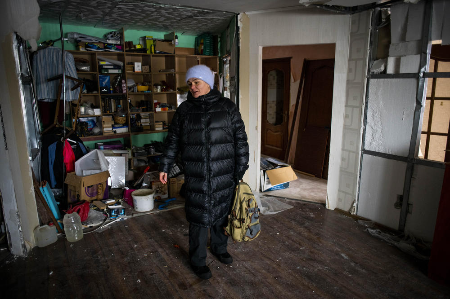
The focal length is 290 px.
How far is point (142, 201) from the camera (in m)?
3.50
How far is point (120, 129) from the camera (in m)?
4.70
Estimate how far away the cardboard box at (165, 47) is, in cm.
484.8
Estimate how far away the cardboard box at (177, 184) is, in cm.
399.0
